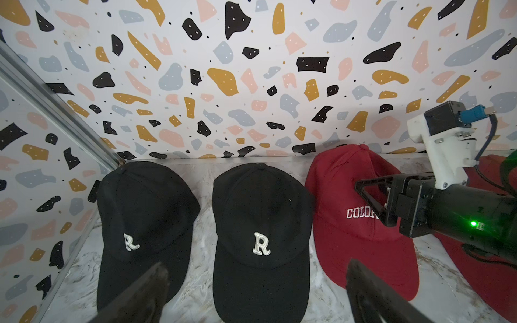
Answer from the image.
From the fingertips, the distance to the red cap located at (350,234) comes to 26.2 cm.
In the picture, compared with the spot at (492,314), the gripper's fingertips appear higher.
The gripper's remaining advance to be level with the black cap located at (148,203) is 18.8 cm.
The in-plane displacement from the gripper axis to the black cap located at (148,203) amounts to 18.3 cm left and 10.2 cm down.
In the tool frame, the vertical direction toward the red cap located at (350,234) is down.
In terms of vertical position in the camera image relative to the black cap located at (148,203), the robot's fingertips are further down.
